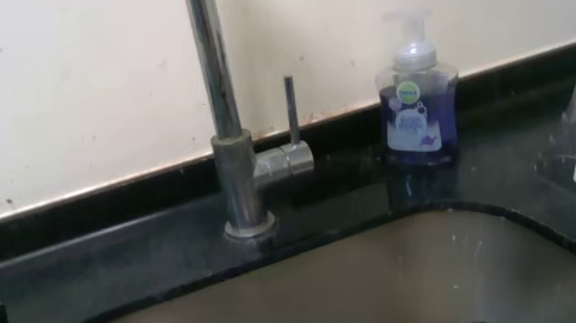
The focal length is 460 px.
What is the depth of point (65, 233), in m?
0.526
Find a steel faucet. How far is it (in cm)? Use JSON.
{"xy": [249, 172], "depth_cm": 43.9}
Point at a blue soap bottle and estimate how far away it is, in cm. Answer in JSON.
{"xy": [417, 84], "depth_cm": 51.1}
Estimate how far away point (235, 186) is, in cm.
44.2
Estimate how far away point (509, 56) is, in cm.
64.3
